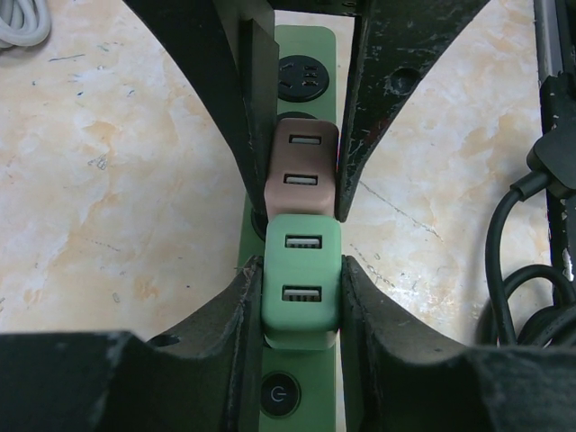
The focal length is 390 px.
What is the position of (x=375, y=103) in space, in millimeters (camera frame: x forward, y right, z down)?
(103, 23, -30)

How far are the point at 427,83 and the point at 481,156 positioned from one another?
0.07m

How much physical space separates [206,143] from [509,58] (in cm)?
22.6

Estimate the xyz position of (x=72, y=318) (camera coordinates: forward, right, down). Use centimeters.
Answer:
(19.7, -10.7, 5.1)

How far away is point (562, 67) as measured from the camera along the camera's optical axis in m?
0.26

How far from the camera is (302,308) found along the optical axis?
120 millimetres

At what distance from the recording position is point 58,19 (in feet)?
0.99

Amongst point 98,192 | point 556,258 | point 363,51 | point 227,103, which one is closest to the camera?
point 363,51

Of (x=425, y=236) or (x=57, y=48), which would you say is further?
(x=57, y=48)

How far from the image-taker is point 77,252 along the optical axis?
0.21 meters

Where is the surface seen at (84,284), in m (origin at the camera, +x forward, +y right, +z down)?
(0.205, -0.106, 0.036)

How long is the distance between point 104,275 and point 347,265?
0.457 feet

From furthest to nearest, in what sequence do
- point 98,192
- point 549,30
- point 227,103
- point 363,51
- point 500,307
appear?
point 549,30 > point 98,192 > point 500,307 > point 227,103 > point 363,51

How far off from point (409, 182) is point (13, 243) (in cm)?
22.6

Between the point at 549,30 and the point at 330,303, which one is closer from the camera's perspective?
the point at 330,303

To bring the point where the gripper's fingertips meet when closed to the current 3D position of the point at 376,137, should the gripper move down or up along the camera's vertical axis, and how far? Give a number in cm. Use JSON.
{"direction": "up", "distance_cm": 4.3}

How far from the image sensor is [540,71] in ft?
0.89

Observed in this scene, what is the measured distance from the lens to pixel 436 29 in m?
0.08

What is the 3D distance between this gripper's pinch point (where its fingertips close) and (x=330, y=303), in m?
0.03

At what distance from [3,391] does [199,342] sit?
4.3 cm

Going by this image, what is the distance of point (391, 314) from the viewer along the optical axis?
90mm

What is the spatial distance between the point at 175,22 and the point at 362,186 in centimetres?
15.9

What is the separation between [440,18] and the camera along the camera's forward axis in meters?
0.07

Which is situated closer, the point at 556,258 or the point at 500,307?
the point at 500,307

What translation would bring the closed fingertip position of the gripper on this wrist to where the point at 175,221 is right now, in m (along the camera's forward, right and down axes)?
(0.071, -0.069, -0.016)

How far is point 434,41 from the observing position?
0.263 ft

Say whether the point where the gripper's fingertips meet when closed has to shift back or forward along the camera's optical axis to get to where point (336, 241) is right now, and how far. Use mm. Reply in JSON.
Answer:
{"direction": "back", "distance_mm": 19}
